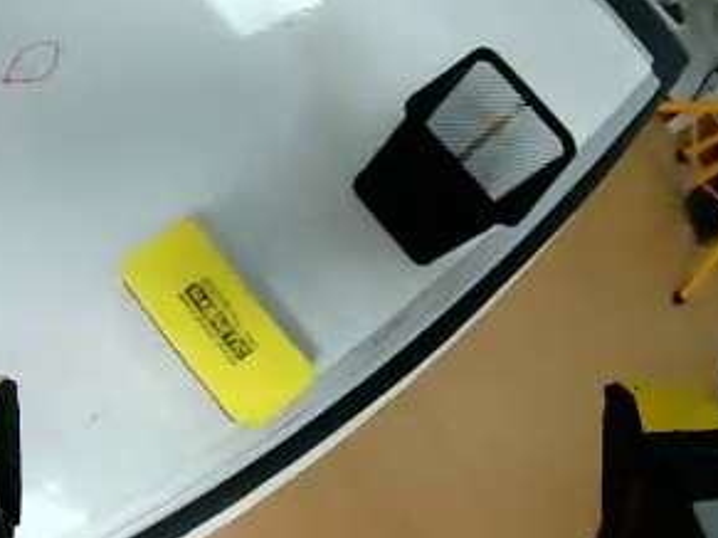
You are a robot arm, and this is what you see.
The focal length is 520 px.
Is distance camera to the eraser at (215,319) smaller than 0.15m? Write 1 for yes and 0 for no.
0

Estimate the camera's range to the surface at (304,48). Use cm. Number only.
33.8

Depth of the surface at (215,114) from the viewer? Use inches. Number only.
12.0

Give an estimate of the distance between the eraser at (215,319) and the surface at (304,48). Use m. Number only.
0.202

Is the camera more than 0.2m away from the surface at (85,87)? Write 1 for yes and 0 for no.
1

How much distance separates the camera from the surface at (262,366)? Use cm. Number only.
25.4

